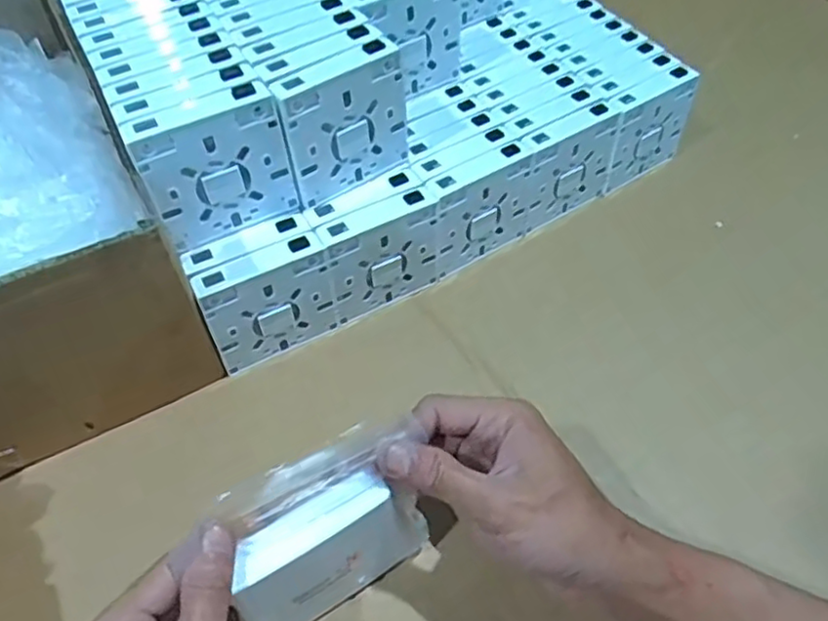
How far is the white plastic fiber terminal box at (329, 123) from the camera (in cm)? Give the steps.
Edge pixels: (286, 141), (405, 91)
Physical size ≈ 8.5 cm
Size in the image = √((405 - 286)² + (141 - 91)²) = 129 px
Focal length ≈ 660 px
Depth = focal length · physical size / size in the image = 660 · 8.5 / 129 = 43.5 cm
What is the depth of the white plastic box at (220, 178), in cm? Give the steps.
Edge pixels: (145, 188), (284, 137)
Physical size ≈ 9.2 cm
Size in the image = √((284 - 145)² + (188 - 137)²) = 148 px
Depth = focal length · physical size / size in the image = 660 · 9.2 / 148 = 41.0 cm
